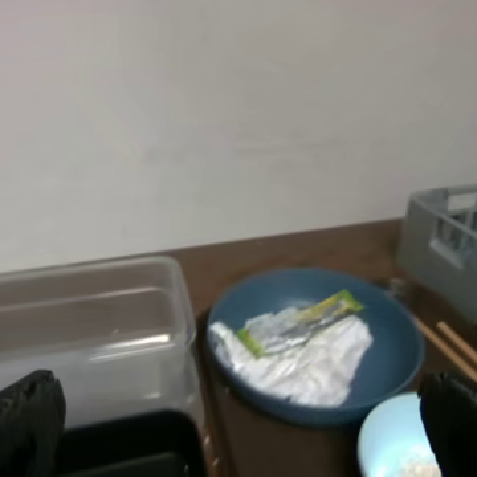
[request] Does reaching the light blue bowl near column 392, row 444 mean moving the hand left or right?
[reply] right
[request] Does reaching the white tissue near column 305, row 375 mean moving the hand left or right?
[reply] right
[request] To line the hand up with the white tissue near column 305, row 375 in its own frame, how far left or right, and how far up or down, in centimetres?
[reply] right by 6.0 cm / down by 21.0 cm
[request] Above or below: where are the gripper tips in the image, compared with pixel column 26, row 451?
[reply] above
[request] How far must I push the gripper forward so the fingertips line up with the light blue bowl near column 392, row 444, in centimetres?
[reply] around 15.9 cm
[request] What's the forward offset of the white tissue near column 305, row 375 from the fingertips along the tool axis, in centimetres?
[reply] around 22.5 cm
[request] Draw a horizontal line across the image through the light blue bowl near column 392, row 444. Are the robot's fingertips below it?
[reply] no
